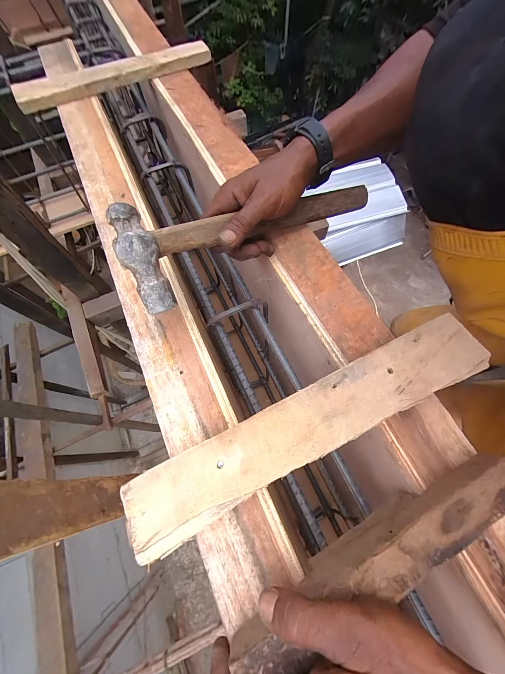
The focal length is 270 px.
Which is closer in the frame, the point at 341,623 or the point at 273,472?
the point at 341,623

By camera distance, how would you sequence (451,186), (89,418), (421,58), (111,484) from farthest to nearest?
(89,418) > (111,484) > (421,58) > (451,186)

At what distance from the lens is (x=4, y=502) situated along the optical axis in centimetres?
23.3

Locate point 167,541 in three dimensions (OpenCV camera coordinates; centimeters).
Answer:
(-6.5, 15.6, 20.4)

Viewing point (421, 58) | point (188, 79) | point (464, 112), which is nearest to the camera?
point (464, 112)

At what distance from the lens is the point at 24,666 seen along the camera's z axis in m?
1.292

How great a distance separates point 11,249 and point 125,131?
35.5 centimetres

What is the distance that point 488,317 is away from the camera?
0.355 meters

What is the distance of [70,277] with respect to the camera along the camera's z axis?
692 millimetres

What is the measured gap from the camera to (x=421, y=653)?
143 millimetres

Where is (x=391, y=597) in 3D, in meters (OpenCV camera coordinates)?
(0.090, 0.170, 0.174)

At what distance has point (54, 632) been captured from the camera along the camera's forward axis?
1167 mm

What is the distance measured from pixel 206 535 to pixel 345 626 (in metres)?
0.113

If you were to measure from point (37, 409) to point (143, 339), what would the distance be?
1.251 m

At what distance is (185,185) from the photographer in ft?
1.412

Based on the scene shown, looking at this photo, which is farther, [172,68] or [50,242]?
[50,242]

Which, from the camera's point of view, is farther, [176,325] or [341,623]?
[176,325]

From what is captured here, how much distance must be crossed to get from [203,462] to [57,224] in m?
0.986

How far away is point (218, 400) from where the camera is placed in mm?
261

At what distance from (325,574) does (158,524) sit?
12.9 cm

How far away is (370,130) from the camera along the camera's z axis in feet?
0.920

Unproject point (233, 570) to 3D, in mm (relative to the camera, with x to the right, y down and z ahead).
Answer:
(-15, 183, 209)

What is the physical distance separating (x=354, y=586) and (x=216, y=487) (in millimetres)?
113
